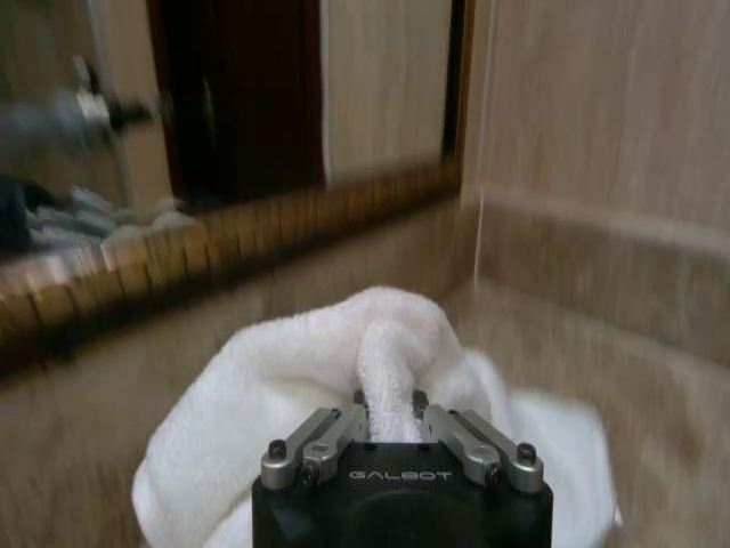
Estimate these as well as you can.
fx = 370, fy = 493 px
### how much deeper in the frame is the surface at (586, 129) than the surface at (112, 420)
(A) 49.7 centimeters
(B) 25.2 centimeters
B

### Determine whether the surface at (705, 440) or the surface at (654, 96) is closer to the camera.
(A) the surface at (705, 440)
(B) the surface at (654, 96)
A

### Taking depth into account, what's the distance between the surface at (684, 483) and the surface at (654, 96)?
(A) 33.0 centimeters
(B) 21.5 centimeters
A

